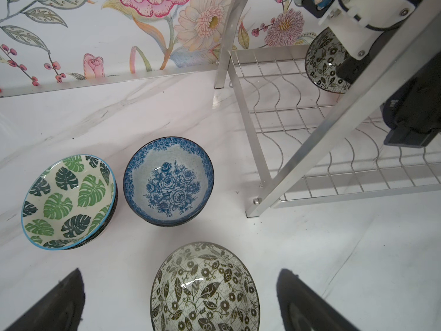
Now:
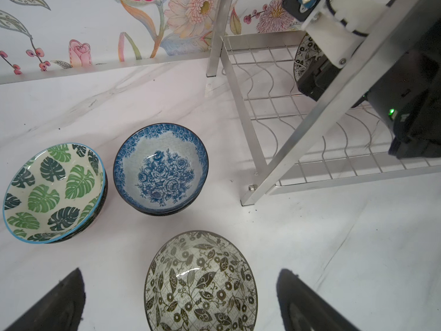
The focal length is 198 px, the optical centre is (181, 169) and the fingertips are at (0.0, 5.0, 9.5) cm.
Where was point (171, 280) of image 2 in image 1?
[176, 289]
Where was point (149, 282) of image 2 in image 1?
[155, 290]
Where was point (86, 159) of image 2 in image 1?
[98, 169]
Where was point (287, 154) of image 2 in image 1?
[295, 166]
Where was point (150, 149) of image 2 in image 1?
[159, 161]
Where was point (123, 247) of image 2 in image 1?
[131, 255]
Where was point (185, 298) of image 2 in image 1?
[190, 307]
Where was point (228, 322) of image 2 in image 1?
out of view
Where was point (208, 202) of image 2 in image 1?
[213, 214]
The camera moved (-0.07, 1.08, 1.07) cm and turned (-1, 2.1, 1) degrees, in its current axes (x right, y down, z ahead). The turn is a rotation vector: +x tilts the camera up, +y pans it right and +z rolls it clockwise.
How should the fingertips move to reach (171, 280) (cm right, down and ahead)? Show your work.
Same point in image 1: (176, 289)
Lens distortion: small
Without the rotation = (176, 289) rotated by (1, -2.1, -1) degrees = (171, 285)
Shift in y = 285 − 280 = 5 px, too small to triangulate
Estimated depth ≈ 23.0 cm
Right of the camera ≈ -1.1 cm
Down from the camera ≈ 12.1 cm
From the fingertips = (right, down, depth) − fingertips = (-1.1, 12.1, 23.0) − (0.0, 5.0, 9.5) = (-1.1, 7.1, 13.5) cm
Between the fingers? no
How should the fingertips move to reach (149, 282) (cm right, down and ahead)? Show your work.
Same point in image 1: (155, 290)
Lens distortion: small
Without the rotation = (155, 290) rotated by (1, -2.1, -1) degrees = (150, 286)
Shift in y = 286 − 282 = 4 px, too small to triangulate
Estimated depth ≈ 20.2 cm
Right of the camera ≈ -3.3 cm
Down from the camera ≈ 10.8 cm
From the fingertips = (right, down, depth) − fingertips = (-3.3, 10.8, 20.2) − (0.0, 5.0, 9.5) = (-3.3, 5.8, 10.7) cm
Between the fingers? no
